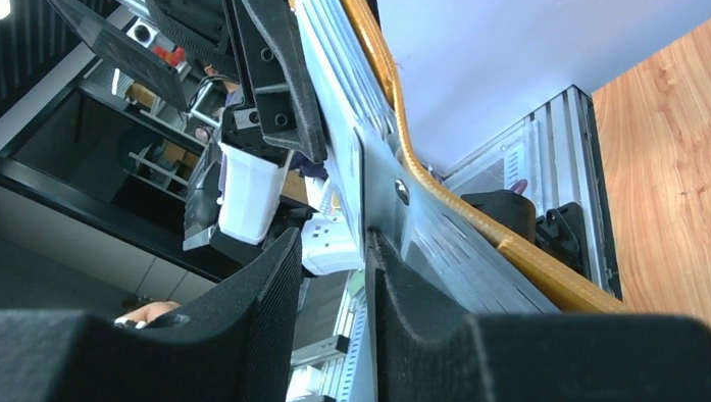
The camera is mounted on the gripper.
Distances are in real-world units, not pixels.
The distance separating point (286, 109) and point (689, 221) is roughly 15.5 inches.
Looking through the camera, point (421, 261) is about 3.9 inches away.
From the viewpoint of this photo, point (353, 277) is 37.2 inches away.
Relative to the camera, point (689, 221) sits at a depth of 15.6 inches.
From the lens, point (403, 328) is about 2.8 inches away.
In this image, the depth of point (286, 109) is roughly 7.7 inches.
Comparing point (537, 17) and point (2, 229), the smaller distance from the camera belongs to point (537, 17).
